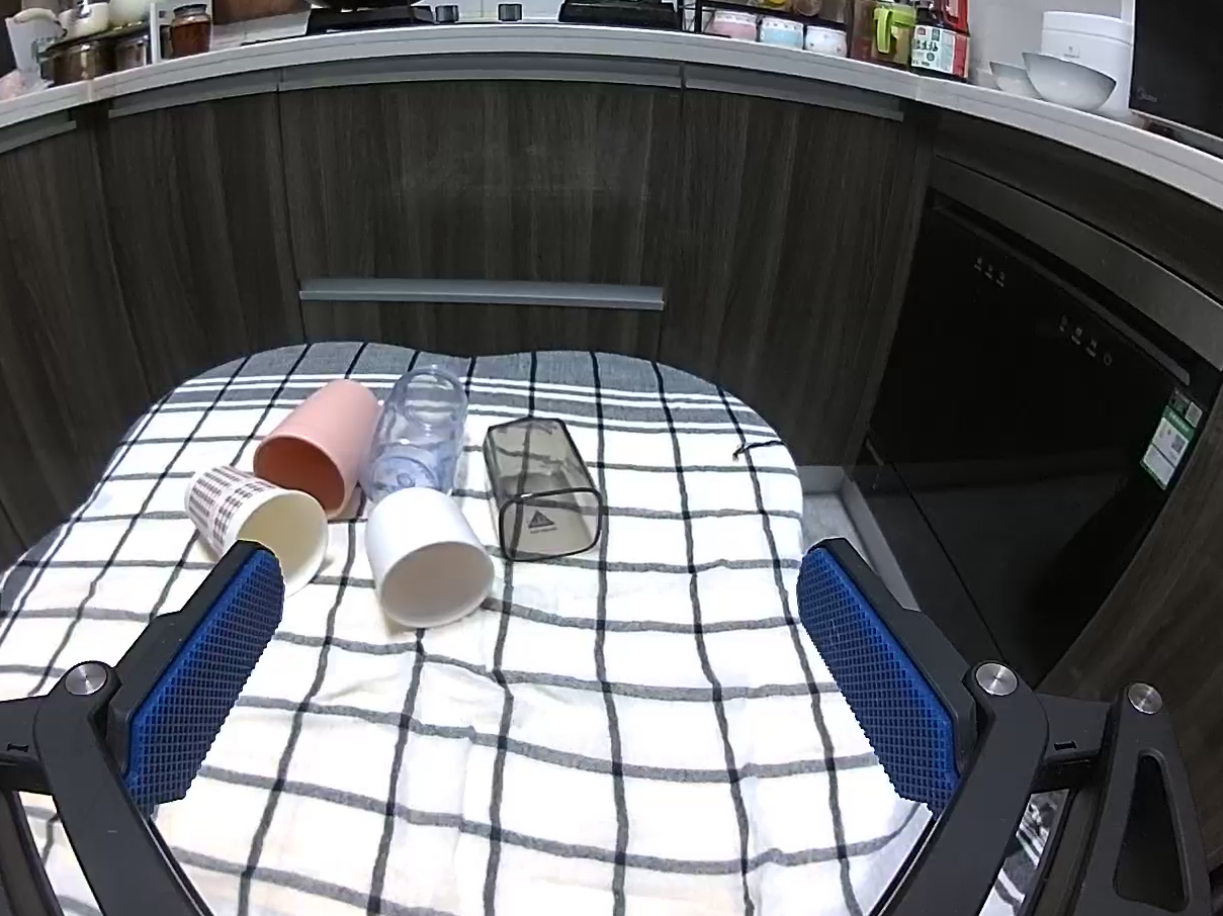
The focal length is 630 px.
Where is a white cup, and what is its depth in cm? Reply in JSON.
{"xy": [431, 568], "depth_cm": 32.8}
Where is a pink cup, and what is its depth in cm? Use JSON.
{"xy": [319, 446], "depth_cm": 39.4}
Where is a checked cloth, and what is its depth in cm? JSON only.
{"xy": [617, 774], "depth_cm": 26.2}
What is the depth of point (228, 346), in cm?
103.1
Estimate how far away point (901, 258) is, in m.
0.88
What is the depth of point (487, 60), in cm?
79.0
